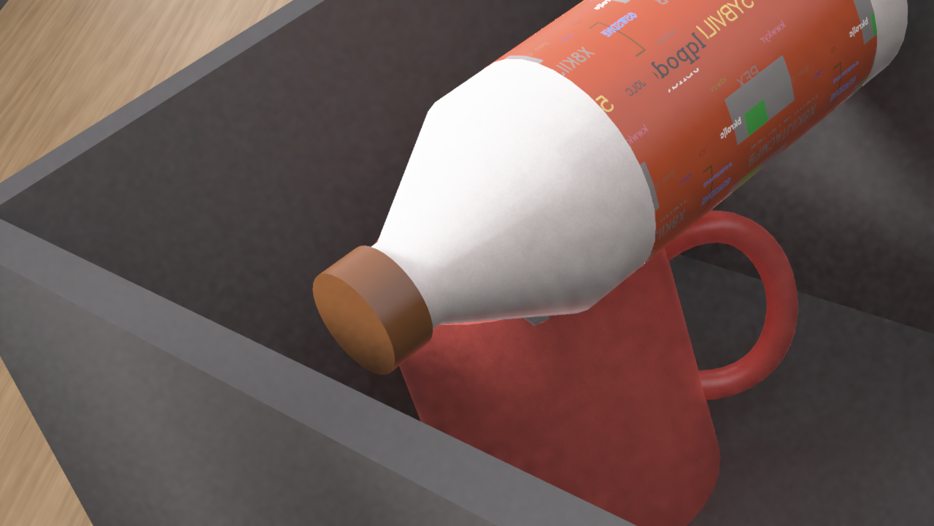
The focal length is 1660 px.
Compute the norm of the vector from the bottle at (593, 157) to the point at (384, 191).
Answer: 6.4 inches.
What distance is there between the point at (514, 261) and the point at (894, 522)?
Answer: 6.6 inches.
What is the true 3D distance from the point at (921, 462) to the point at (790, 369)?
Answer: 2.7 inches.
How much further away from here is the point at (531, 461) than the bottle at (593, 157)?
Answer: 3.5 inches.
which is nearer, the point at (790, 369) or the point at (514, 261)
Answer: The point at (514, 261).
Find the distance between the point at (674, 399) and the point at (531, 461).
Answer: 1.9 inches.
